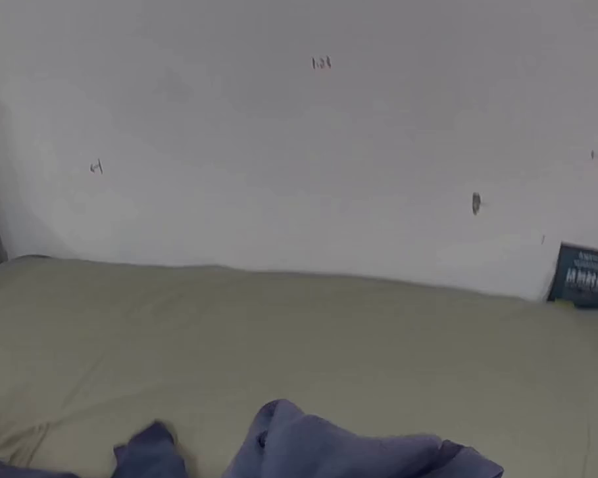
Would pixel (217, 311) be more than 40in from the camera in this shot? Answer yes or no.

No

How long would a straight line from pixel (217, 311) to pixel (239, 409) be?

10.4in

Give me the range from the camera to pixel (104, 399).

17.5in

Give me the direct distance from pixel (104, 399) to pixel (356, 417).

13.9in

how far away is pixel (386, 123) from pixel (261, 43)

12.5in

how far away is pixel (261, 43) from the camera in this shot

29.9in

Estimate the camera's range to pixel (239, 409).

17.1in

Determine whether pixel (386, 123) is located at a distance greater than 60in from the camera. Answer yes or no.

No

